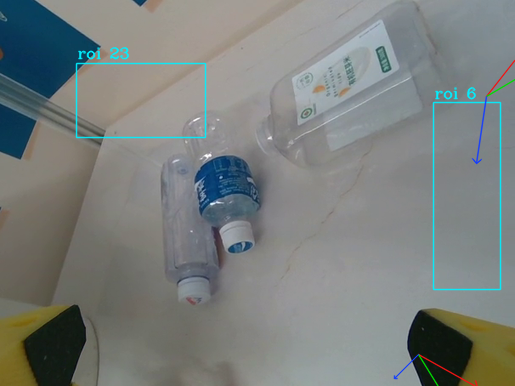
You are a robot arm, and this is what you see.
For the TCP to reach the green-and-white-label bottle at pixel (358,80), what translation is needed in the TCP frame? 0.086m to the right, 0.042m up and 0.203m forward
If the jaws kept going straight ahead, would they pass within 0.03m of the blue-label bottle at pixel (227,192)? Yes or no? no
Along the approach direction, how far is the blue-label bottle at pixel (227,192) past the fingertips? 0.220m
